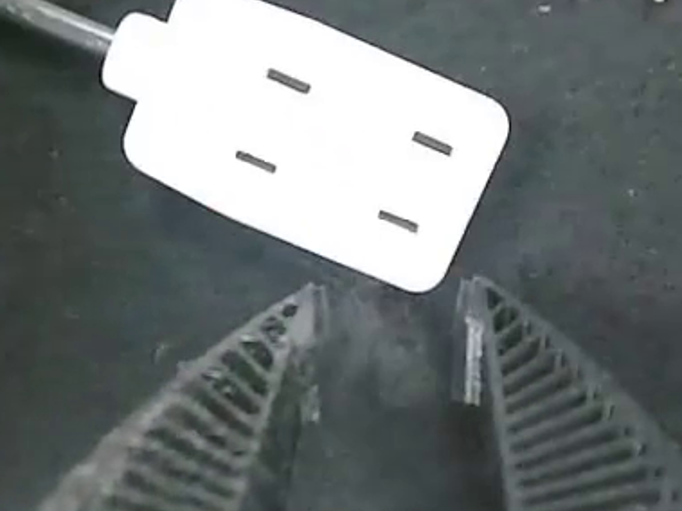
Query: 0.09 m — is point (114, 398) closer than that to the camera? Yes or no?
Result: No
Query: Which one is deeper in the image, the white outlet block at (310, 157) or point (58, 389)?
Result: Point (58, 389)
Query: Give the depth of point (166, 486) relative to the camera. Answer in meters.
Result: 0.092 m
